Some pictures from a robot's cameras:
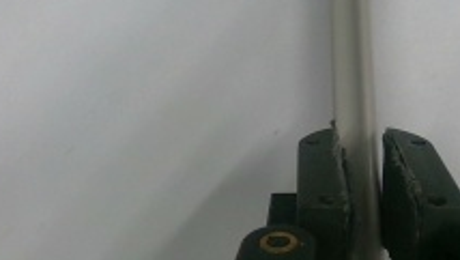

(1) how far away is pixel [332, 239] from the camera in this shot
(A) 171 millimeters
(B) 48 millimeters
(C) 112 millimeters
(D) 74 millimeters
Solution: D
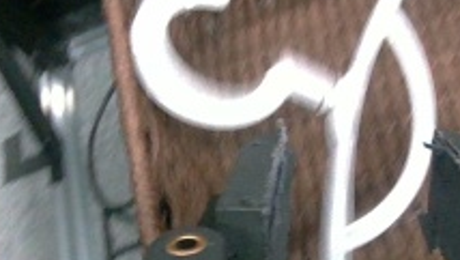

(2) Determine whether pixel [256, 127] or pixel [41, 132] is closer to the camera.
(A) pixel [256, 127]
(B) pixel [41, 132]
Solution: A
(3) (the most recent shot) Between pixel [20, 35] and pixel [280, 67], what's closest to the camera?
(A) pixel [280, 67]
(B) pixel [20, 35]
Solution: A
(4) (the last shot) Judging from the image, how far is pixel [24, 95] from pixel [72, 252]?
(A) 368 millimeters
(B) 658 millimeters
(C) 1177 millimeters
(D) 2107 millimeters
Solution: A
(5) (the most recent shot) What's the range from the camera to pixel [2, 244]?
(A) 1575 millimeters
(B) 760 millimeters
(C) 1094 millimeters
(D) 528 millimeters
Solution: C
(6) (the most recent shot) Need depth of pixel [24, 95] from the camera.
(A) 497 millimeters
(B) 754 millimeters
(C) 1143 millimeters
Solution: C
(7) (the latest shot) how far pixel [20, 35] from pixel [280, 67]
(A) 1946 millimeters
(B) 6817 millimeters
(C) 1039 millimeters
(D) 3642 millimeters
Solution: C
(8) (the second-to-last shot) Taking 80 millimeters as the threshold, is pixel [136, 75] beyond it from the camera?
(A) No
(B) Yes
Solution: B
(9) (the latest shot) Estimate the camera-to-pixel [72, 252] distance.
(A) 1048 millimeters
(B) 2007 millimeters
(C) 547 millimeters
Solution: A
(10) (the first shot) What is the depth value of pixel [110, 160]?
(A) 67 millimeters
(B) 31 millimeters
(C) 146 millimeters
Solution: C
